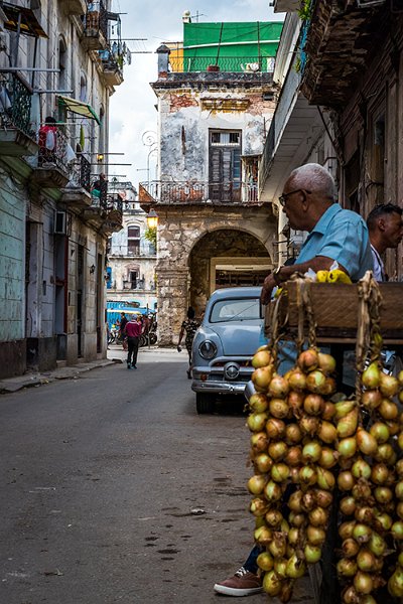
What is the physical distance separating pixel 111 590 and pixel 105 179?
25.0m

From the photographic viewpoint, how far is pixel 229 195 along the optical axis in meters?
35.4

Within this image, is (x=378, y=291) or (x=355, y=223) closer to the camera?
(x=378, y=291)

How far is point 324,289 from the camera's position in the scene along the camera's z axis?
2.67 meters

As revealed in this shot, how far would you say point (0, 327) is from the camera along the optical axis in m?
17.2

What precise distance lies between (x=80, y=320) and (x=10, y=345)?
341 inches

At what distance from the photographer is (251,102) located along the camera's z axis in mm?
35469

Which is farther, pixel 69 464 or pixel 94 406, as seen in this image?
pixel 94 406

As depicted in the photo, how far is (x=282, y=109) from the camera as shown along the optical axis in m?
16.8

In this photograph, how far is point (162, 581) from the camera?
13.0 feet

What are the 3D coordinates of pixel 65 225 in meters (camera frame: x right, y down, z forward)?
(-3.61, -2.03, 22.64)

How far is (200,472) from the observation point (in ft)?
22.3

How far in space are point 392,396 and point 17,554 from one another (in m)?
2.62

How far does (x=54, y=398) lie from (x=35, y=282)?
288 inches

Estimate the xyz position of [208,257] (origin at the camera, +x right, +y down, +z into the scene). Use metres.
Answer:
(0.29, -1.99, 37.62)

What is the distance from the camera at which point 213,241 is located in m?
37.5

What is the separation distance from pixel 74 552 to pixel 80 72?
2307cm

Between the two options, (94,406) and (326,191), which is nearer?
(326,191)

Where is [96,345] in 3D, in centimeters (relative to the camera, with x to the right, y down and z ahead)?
(-351, 146, 2831)

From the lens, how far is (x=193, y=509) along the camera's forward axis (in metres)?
5.47

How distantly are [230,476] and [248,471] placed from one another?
254mm

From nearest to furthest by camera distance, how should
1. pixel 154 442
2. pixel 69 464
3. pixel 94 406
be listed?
pixel 69 464 < pixel 154 442 < pixel 94 406

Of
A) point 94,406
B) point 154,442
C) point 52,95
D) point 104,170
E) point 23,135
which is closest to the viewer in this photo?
point 154,442
